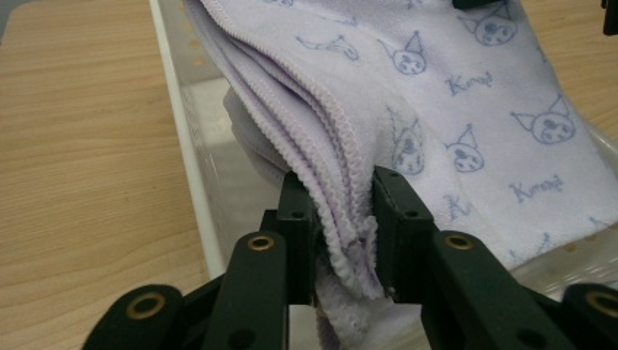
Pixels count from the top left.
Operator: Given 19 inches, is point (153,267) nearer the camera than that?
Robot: Yes
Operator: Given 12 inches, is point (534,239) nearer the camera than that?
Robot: Yes
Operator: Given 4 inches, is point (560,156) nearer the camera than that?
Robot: No
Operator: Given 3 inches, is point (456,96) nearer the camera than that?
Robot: No
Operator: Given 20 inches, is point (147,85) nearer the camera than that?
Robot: Yes
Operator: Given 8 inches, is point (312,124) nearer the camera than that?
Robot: Yes
